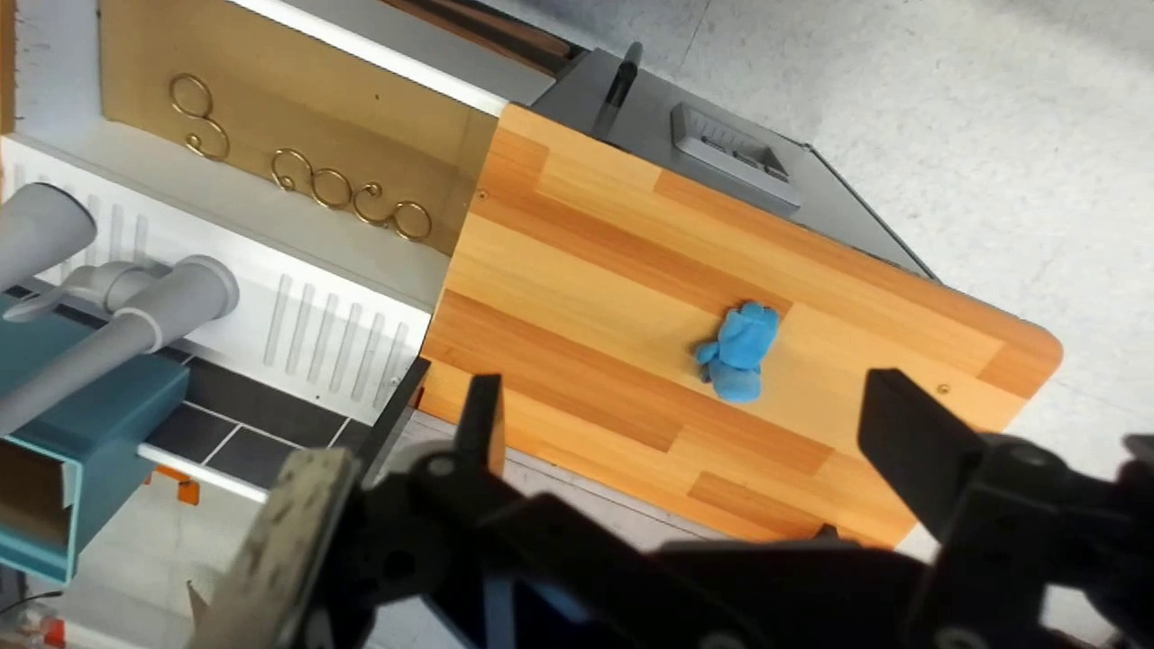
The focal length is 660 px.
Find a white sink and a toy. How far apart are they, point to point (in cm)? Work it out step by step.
White sink: at (261, 211), depth: about 51.6 cm
Toy: at (747, 342), depth: about 42.3 cm
Difference across the image: about 36.9 cm
Depth difference = 51.6 - 42.3 = 9.3 cm
Total distance = sqrt(difference across the image^2 + depth difference^2) = sqrt(36.9^2 + 9.3^2) = 38.1 cm
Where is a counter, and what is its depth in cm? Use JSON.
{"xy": [577, 258], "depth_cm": 45.1}
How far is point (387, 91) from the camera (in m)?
0.506
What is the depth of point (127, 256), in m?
0.493
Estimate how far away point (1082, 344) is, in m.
1.047
